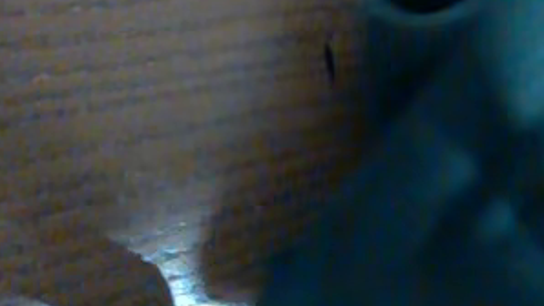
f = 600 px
<question>How far away does pixel (251,221) sit from the point where this was shot?</question>
<answer>~10.6 cm.</answer>
<question>I'd like the distance from the camera to pixel (190,112).</question>
<answer>~9.8 cm.</answer>
<question>What distance is pixel (523,26) from the camera at?</question>
<answer>~9.9 cm.</answer>
<question>How far away from the viewer does pixel (521,295) sit?</question>
<answer>~10.7 cm.</answer>
<question>distance camera pixel (243,146)</question>
<answer>~10.3 cm.</answer>
